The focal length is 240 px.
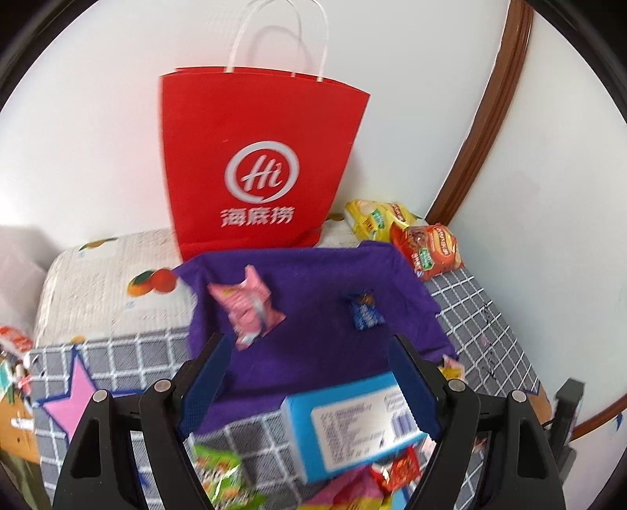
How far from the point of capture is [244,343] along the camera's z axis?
10.29 inches

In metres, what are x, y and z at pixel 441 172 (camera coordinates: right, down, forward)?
(0.374, -0.282, 0.563)

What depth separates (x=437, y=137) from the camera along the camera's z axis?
45.9 centimetres

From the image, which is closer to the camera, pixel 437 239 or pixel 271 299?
pixel 271 299

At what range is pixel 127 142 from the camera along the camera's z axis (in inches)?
9.35

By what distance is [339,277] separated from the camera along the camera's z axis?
378mm

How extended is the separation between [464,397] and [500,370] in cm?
43.6

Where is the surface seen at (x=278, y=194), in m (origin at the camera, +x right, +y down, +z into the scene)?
(-0.037, -0.097, 0.287)

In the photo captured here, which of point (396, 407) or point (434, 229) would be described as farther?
point (434, 229)

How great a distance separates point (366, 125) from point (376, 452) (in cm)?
49.5

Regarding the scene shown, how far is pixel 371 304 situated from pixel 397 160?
0.346 m

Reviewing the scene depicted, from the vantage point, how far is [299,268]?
0.364 metres

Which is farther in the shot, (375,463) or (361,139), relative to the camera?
(361,139)

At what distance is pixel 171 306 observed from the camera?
286 mm

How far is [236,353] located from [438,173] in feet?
2.142

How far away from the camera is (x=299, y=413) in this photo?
0.622 feet

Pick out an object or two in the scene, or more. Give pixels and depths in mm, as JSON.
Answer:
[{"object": "purple cloth", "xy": [314, 314], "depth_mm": 328}]

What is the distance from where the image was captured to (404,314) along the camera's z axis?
1.184ft
